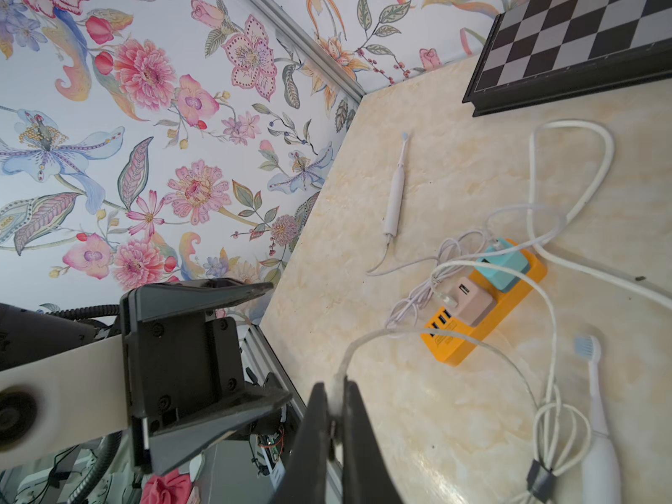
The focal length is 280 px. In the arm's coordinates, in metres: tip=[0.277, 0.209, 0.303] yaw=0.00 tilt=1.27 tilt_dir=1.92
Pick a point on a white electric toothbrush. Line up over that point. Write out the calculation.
White electric toothbrush: at (599, 464)
Going straight down, the gripper lands at: (575, 449)
Offset right in the picture ≈ 0.016 m
Offset up in the picture ≈ -0.011 m
Picture right, in the arm's axes = (cos(yaw), sin(yaw)) = (cos(0.00), sin(0.00)) = (1.000, 0.000)
Picture up, in the arm's axes = (-sin(yaw), cos(yaw)) = (0.000, 1.000)
Move = offset right × picture right + offset up × picture up = 0.016 × (1.000, 0.000) + (-0.011) × (0.000, 1.000) = (0.016, -0.011) m
Goal = tip + move = (0.277, 0.209) + (0.016, -0.011) = (0.293, 0.198) m
Length of the move = √(0.016² + (-0.011)²) = 0.019 m
Lined up before the move (within 0.02 m)? 0.019 < 0.02, so yes
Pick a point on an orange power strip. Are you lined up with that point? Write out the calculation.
Orange power strip: at (450, 349)
Going straight down, the gripper lands at: (575, 449)
Offset right in the picture ≈ -0.078 m
Offset up in the picture ≈ 0.093 m
Picture right, in the arm's axes = (cos(yaw), sin(yaw)) = (cos(0.00), sin(0.00)) = (1.000, 0.000)
Picture up, in the arm's axes = (-sin(yaw), cos(yaw)) = (0.000, 1.000)
Move = offset right × picture right + offset up × picture up = -0.078 × (1.000, 0.000) + 0.093 × (0.000, 1.000) = (-0.078, 0.093) m
Goal = tip + move = (0.277, 0.209) + (-0.078, 0.093) = (0.199, 0.302) m
Length of the move = √((-0.078)² + 0.093²) = 0.121 m
Lined up (within 0.02 m)? 0.121 ≥ 0.02, so no
